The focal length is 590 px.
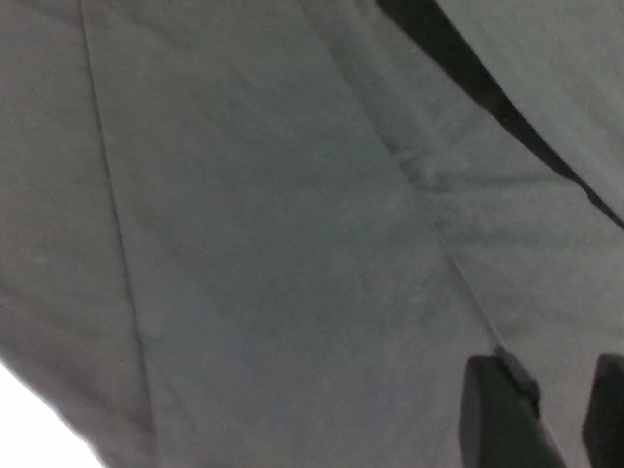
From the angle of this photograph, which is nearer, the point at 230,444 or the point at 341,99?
the point at 230,444

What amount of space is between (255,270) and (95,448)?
0.12 meters

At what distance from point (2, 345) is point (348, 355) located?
17.5 centimetres

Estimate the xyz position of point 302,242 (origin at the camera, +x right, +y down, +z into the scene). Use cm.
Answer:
(-0.5, 0.5, 33.5)

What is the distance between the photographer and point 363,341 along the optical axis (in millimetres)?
319

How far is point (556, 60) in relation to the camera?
0.39 metres

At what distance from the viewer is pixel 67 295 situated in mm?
312

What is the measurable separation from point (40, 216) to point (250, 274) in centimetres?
11.6

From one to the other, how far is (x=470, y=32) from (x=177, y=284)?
9.91 inches

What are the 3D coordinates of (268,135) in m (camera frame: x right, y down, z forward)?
(-0.026, -0.059, 0.355)

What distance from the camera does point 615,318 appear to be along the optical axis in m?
0.34

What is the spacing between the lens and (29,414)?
291 millimetres

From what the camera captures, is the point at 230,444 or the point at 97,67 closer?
the point at 230,444

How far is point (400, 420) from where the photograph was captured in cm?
30.7

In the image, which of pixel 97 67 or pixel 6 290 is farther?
pixel 97 67

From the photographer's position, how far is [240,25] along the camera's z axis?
1.240 feet

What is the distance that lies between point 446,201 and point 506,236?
4.1cm

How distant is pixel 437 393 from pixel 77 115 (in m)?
0.26

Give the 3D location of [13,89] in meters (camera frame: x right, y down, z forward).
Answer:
(-0.170, -0.083, 0.347)

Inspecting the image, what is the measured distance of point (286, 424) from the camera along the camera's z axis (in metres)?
0.30

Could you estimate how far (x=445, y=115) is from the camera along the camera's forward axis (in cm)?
37.2
